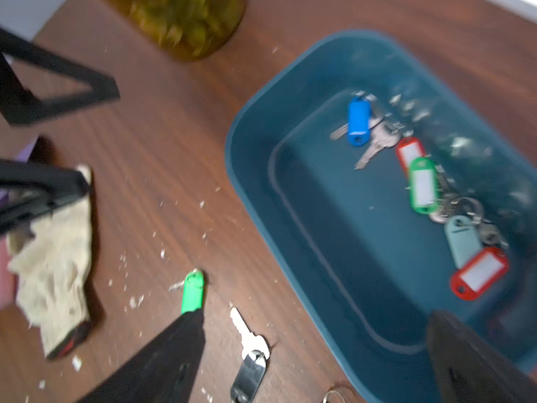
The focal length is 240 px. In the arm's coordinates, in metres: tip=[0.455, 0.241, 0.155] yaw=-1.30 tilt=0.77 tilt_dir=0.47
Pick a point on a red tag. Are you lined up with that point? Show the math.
Red tag: pixel (474, 279)
Spot straight below the gripper: (331, 291)
Error right in the image ≈ 0.112 m
Error up in the image ≈ 0.011 m
Image right, in the arm's axes = (cos(yaw), sin(yaw)) = (cos(-1.30), sin(-1.30)) = (0.267, -0.964)
Image up, in the arm's axes = (-sin(yaw), cos(yaw)) = (0.964, 0.267)
Move = error right × image right + error up × image up = 0.112 × (0.267, -0.964) + 0.011 × (0.964, 0.267) = (0.041, -0.105) m
Target = tip + move = (0.455, 0.241) + (0.041, -0.105) = (0.496, 0.136) m
Length of the move = √(0.041² + (-0.105)²) = 0.113 m
Lined up (within 0.02 m)? 0.113 ≥ 0.02, so no
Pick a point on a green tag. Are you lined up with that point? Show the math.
Green tag: pixel (423, 185)
Spot straight below the gripper: (331, 291)
Error right in the image ≈ 0.083 m
Error up in the image ≈ 0.084 m
Image right, in the arm's axes = (cos(yaw), sin(yaw)) = (cos(-1.30), sin(-1.30)) = (0.267, -0.964)
Image up, in the arm's axes = (-sin(yaw), cos(yaw)) = (0.964, 0.267)
Move = error right × image right + error up × image up = 0.083 × (0.267, -0.964) + 0.084 × (0.964, 0.267) = (0.103, -0.058) m
Target = tip + move = (0.455, 0.241) + (0.103, -0.058) = (0.558, 0.183) m
Length of the move = √(0.103² + (-0.058)²) = 0.118 m
Lined up (within 0.02 m)? 0.118 ≥ 0.02, so no
